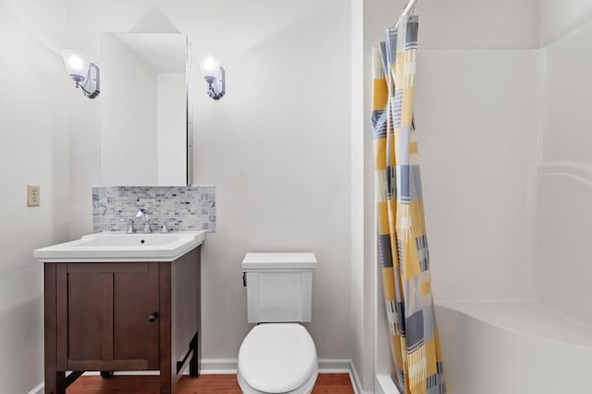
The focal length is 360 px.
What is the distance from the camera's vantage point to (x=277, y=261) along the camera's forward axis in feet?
6.23

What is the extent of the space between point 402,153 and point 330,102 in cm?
99

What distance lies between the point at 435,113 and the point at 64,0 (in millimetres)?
2214

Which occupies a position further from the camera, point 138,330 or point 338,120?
point 338,120

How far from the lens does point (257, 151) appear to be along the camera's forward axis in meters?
2.18

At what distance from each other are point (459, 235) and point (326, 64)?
1.24 m

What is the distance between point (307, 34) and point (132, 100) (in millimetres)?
1120

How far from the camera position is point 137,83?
2.10m

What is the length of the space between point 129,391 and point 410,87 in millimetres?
2104

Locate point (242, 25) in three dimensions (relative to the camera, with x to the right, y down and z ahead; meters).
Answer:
(-0.33, -1.05, 2.16)

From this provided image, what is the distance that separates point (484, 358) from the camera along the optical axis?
1.49m

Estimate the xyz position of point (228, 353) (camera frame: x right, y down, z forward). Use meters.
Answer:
(-0.42, 0.96, 2.19)

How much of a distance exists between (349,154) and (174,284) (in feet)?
4.03

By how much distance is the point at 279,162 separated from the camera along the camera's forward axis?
2182mm

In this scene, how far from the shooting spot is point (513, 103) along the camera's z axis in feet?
5.62

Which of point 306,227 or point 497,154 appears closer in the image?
point 497,154

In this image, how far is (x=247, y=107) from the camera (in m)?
2.17

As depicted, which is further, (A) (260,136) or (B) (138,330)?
(A) (260,136)

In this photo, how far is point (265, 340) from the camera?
63.3 inches

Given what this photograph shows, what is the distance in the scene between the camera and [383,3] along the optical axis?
174cm

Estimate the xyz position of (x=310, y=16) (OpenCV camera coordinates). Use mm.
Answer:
(85, -1096, 2159)
